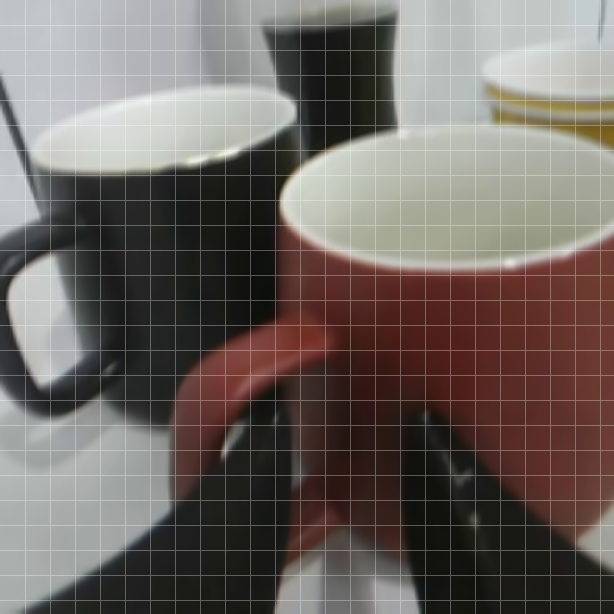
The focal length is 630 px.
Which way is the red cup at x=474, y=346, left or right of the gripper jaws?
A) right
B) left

A

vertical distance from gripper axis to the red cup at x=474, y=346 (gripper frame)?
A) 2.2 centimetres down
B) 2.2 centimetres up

B

